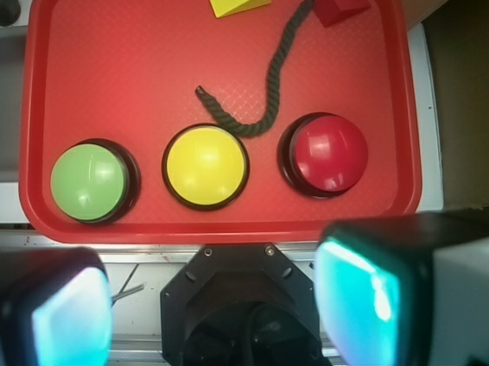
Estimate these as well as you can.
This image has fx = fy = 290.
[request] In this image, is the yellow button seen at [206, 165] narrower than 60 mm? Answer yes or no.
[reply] no
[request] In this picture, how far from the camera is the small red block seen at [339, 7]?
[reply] 291 mm
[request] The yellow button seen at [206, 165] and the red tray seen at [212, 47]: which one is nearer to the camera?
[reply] the yellow button
